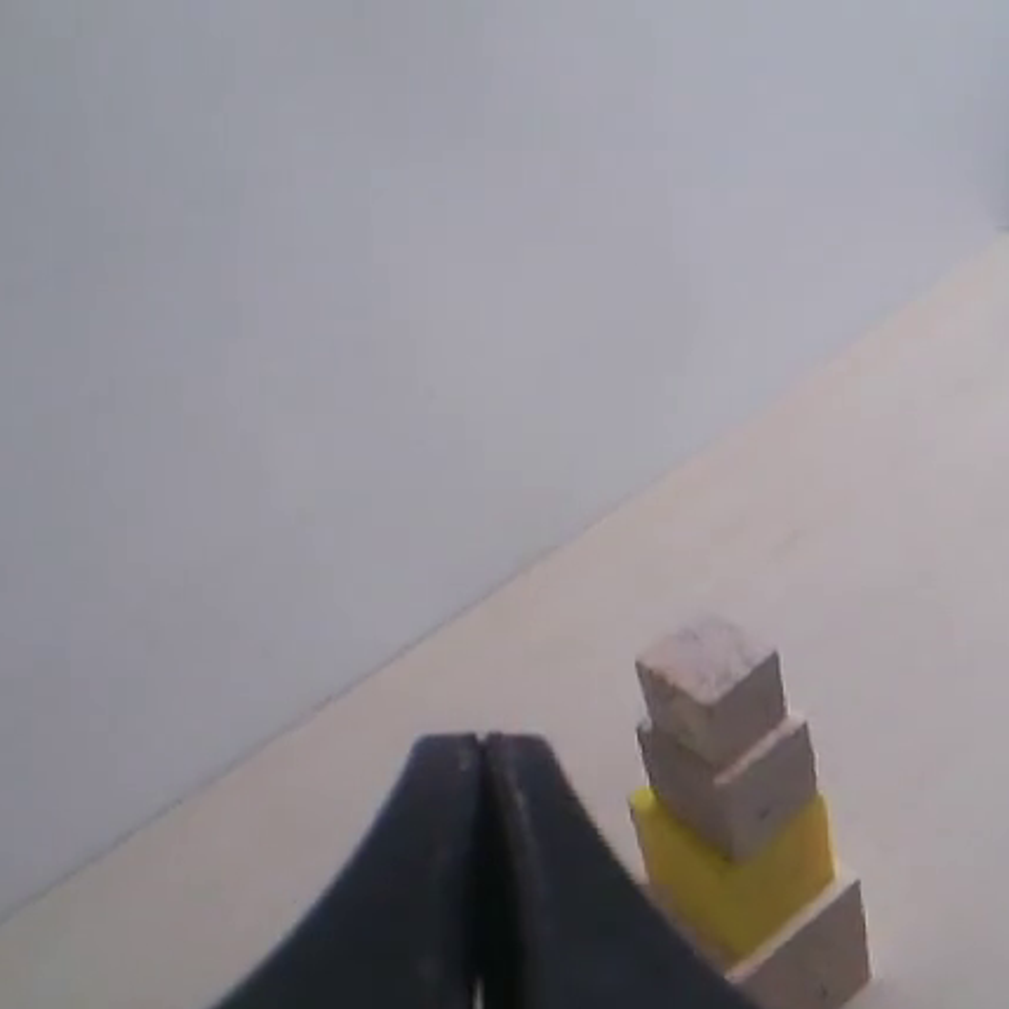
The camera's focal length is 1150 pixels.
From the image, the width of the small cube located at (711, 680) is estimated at 2.2 inches.
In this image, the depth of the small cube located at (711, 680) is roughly 17.1 inches.
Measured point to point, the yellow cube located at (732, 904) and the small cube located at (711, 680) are 4.4 inches apart.
